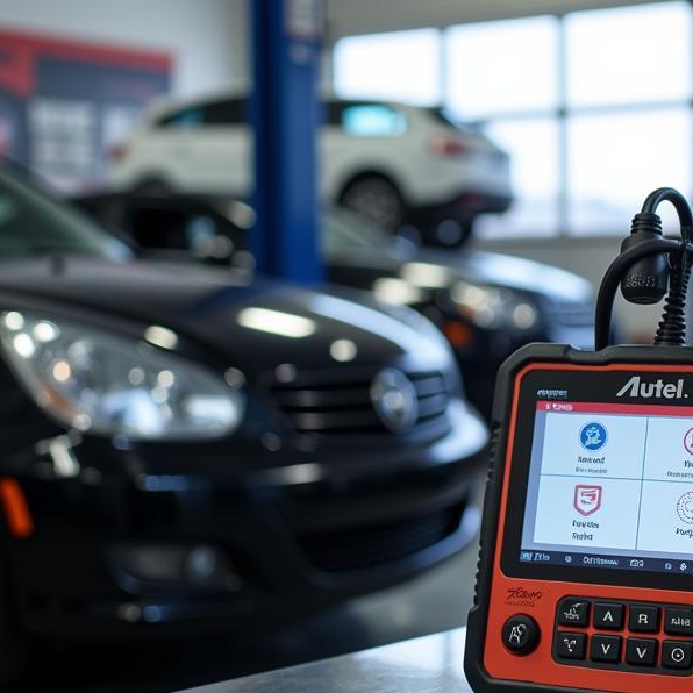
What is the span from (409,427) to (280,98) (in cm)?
236

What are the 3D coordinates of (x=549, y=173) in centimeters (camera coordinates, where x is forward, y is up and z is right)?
(1221, 139, 163)

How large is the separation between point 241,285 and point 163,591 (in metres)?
0.95

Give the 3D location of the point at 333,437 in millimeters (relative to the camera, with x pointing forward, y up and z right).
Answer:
(3110, -185, -27)

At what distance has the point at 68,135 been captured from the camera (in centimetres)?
1229

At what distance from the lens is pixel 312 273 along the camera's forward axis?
5.51 meters

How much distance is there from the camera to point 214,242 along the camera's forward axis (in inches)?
259

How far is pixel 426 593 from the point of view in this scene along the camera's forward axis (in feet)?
13.6

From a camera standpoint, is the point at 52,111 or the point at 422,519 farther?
the point at 52,111

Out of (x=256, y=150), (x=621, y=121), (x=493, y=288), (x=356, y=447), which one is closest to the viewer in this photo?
(x=356, y=447)

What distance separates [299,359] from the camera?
3176 mm

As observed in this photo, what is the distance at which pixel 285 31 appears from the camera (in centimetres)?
543

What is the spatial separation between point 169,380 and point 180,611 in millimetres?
437

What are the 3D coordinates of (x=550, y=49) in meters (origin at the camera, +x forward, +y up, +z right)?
(12.10, 2.37, 1.63)

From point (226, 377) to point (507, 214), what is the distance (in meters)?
9.52

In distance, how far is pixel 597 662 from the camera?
1.06 meters

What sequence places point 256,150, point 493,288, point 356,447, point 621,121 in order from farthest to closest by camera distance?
1. point 621,121
2. point 493,288
3. point 256,150
4. point 356,447

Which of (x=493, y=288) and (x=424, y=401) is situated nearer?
(x=424, y=401)

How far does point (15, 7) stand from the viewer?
11812mm

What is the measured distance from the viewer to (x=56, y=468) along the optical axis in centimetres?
278

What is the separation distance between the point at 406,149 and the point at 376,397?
7626 millimetres

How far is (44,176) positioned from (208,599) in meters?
9.61

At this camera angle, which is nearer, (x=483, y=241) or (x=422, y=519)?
(x=422, y=519)
